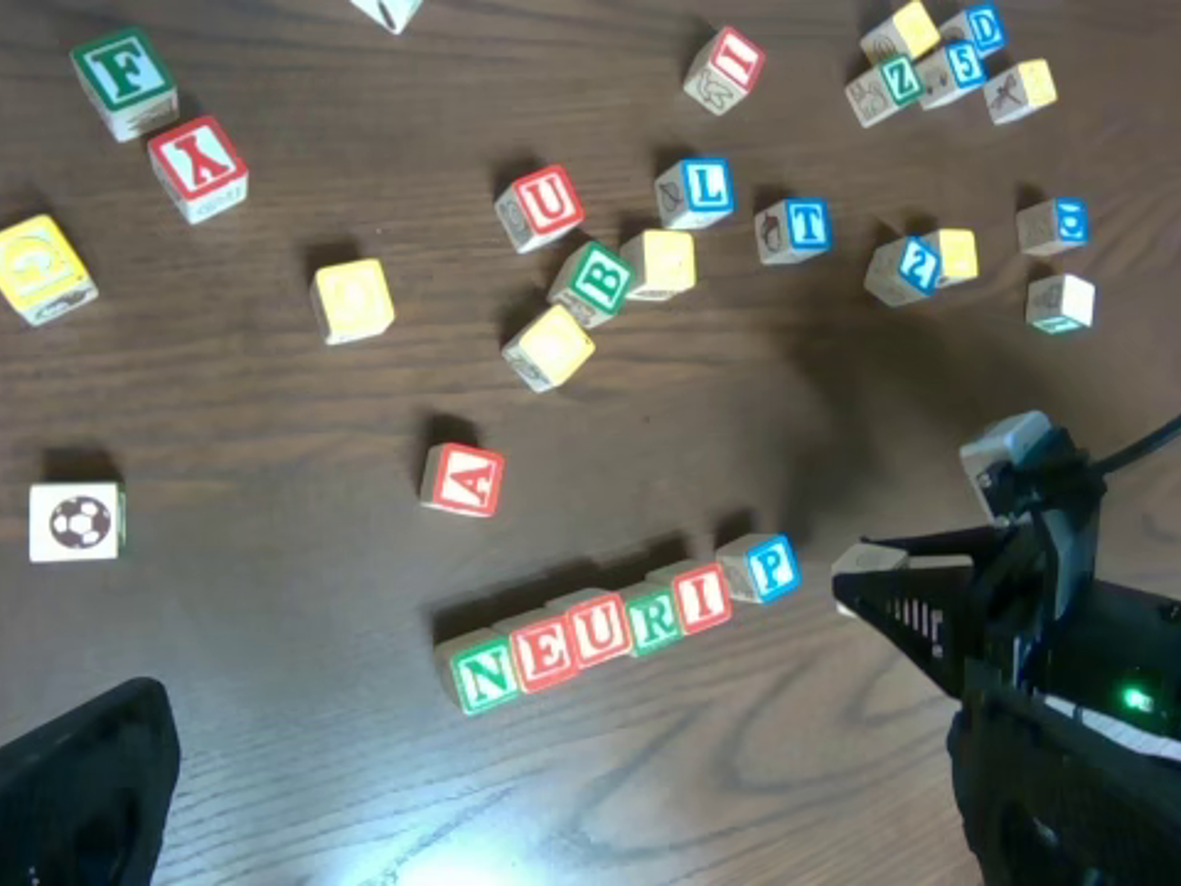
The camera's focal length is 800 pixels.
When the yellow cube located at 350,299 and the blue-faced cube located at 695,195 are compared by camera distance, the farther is the blue-faced cube.
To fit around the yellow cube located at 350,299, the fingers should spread 0.03 meters.
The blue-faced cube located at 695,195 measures 0.04 meters across.
